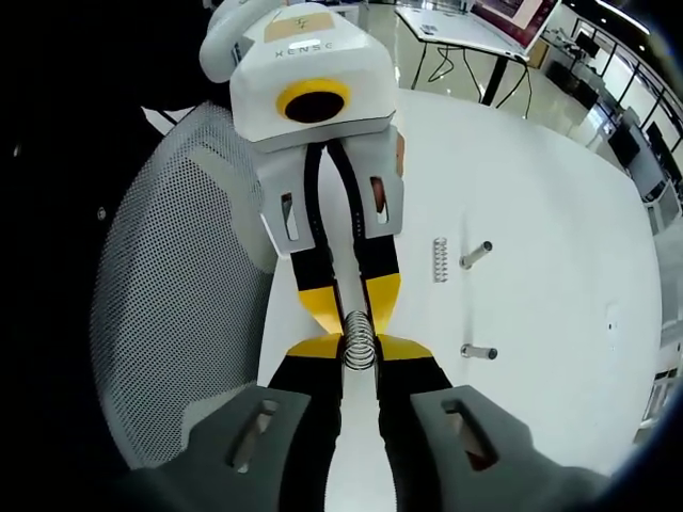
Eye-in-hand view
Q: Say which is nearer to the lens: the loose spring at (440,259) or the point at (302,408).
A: point at (302,408)
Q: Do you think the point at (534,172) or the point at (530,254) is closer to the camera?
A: point at (530,254)
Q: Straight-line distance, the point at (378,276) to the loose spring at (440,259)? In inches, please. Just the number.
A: 6.3
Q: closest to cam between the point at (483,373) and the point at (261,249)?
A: point at (483,373)
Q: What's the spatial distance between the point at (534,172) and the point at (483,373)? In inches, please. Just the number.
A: 14.9
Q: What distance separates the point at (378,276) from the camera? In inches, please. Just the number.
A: 4.9
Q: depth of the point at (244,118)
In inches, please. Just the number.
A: 2.8
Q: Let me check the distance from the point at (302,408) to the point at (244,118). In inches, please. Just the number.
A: 4.0
